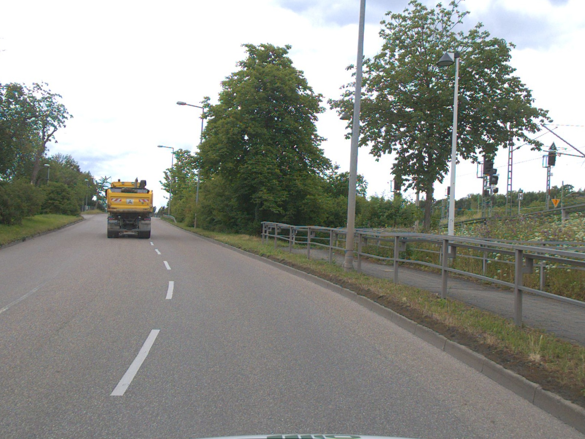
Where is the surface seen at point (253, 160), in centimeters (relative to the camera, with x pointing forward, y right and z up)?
(3366, -221, 319)

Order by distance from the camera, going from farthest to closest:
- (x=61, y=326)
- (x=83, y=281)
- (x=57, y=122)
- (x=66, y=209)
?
(x=66, y=209) > (x=57, y=122) > (x=83, y=281) > (x=61, y=326)

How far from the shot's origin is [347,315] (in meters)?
9.58

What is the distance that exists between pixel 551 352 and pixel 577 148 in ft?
89.5

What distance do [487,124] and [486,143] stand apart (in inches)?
38.4

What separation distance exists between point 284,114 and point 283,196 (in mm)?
4952

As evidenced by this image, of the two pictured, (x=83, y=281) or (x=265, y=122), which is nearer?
(x=83, y=281)

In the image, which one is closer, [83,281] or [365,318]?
[365,318]

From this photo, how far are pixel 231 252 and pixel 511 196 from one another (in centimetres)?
3027

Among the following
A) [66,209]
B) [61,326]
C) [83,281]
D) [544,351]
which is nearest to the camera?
[544,351]

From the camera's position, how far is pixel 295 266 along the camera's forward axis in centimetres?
1679

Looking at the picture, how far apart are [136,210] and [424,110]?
18.0m

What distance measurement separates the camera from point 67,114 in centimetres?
3611

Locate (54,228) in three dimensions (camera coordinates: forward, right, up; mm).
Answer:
(40323, -16346, -609)

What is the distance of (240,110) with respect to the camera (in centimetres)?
3389

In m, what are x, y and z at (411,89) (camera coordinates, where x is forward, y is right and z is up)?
(22.92, 4.62, 4.82)

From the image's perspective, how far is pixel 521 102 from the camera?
19077mm

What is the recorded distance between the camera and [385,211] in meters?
32.7

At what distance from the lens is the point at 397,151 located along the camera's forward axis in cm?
2475

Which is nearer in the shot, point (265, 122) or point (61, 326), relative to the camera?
point (61, 326)

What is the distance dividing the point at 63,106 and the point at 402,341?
110 feet

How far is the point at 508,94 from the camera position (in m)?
21.0

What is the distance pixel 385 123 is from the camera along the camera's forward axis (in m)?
21.1
